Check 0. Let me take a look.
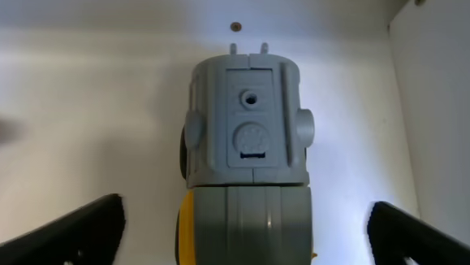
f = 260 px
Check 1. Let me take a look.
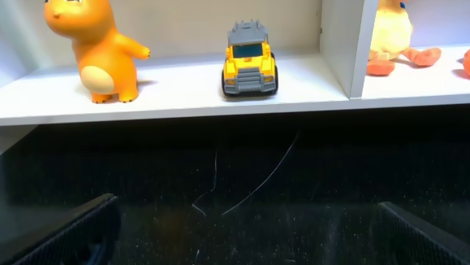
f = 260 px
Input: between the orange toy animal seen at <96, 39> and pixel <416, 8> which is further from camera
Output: pixel <416, 8>
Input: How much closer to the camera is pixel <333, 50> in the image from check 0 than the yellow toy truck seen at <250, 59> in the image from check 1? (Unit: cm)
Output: 10 centimetres
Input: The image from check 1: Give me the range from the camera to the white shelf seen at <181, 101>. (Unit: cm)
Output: 32 centimetres
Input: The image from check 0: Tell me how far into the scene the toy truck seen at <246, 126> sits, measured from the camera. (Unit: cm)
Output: 9 centimetres
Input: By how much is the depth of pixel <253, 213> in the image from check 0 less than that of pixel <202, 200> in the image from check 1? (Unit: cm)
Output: 22 centimetres
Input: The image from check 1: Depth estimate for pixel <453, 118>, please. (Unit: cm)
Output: 39 centimetres
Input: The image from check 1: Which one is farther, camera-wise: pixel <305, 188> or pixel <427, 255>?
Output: pixel <305, 188>
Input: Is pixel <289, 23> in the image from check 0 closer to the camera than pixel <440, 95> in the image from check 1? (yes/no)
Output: yes
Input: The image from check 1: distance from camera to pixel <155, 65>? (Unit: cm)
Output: 44 centimetres
